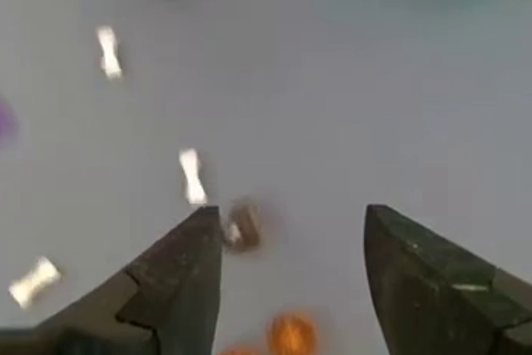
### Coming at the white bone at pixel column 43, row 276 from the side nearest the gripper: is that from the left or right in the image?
right

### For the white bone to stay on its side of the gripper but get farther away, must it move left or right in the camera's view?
left

